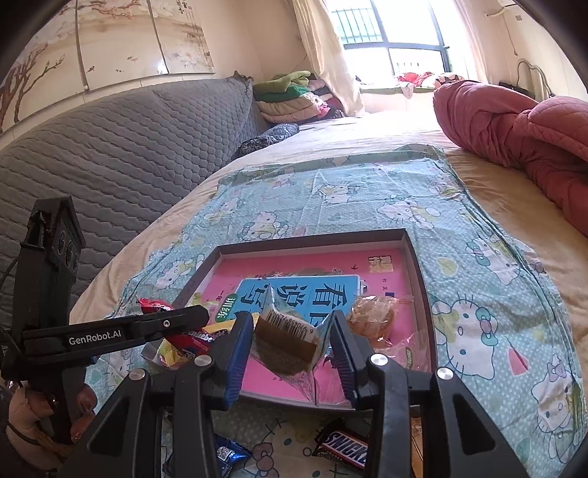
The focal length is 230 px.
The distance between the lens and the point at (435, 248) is 11 inches.
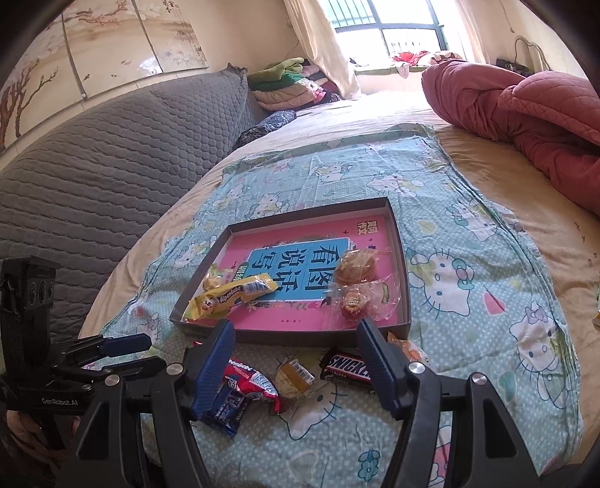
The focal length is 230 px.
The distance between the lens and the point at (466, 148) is 17 inches.
